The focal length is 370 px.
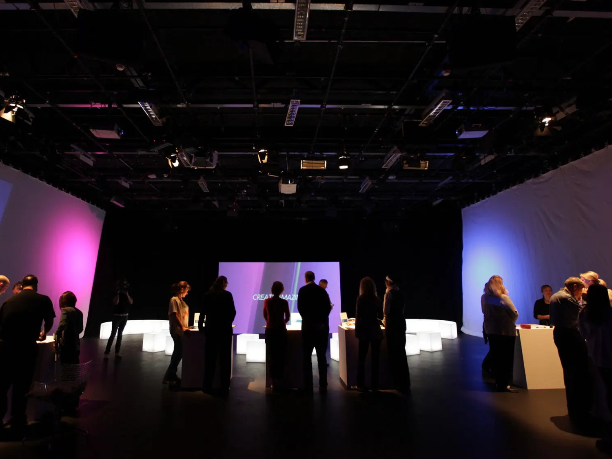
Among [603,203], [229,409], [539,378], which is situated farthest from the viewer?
[603,203]

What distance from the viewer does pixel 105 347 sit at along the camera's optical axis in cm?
812

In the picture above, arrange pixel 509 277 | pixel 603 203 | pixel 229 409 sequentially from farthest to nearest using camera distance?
1. pixel 509 277
2. pixel 603 203
3. pixel 229 409

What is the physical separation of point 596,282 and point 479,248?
6.89 metres

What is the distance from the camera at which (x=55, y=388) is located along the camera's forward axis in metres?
3.04

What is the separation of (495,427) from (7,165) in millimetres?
8560

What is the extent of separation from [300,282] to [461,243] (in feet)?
18.0

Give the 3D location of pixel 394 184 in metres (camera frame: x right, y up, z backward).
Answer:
(2.27, 1.17, -9.97)

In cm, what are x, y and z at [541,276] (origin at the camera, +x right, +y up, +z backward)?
(473, -96, -793)

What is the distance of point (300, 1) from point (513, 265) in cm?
787

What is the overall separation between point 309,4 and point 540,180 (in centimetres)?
665

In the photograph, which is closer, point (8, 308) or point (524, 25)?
point (8, 308)

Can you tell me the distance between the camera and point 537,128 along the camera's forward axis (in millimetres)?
5825

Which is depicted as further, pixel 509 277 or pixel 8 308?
pixel 509 277

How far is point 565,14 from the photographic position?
3.99 metres

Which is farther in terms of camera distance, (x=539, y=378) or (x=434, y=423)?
(x=539, y=378)

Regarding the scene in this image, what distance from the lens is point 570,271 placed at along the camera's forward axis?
7.12 meters

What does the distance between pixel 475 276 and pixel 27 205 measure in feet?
36.6

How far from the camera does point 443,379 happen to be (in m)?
5.61

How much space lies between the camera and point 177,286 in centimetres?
518

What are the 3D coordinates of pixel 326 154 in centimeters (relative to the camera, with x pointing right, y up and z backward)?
(40, 157, -789)

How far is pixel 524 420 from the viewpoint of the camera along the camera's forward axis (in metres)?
3.92

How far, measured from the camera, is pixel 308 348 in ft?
15.9
